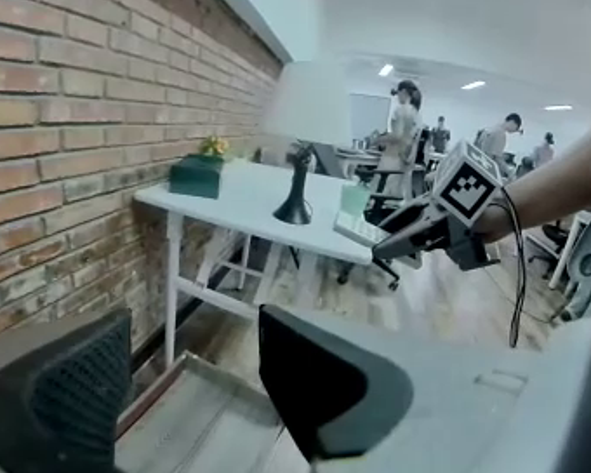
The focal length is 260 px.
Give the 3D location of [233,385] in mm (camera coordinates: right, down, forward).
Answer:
(-129, 374, 632)

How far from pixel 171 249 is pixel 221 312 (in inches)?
31.43

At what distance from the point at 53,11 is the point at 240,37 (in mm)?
981

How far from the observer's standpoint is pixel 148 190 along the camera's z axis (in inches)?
25.37

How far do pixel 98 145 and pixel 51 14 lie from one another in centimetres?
30.3

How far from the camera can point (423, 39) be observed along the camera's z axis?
3.011 meters

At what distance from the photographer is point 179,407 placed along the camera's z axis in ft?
1.828

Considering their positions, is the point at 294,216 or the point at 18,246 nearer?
the point at 18,246

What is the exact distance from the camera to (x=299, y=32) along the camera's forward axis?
5.239 feet

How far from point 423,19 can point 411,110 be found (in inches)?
69.16

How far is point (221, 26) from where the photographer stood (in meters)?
0.824

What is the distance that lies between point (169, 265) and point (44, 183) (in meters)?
0.410

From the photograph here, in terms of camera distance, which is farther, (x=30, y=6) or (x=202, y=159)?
(x=202, y=159)

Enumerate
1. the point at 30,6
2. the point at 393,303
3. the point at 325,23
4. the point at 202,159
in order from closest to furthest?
the point at 30,6
the point at 202,159
the point at 393,303
the point at 325,23

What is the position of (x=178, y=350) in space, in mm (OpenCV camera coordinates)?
(-474, 522, 1073)

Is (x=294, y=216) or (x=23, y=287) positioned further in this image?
(x=294, y=216)

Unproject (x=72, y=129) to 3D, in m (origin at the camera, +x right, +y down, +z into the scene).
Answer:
(-0.438, -0.204, 0.368)

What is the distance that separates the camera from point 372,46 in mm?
3132

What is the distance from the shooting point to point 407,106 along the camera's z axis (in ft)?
8.049

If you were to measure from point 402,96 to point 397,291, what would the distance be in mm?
1811

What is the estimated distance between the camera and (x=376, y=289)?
2.003 meters

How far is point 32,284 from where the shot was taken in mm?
377

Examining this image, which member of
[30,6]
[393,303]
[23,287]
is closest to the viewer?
[30,6]
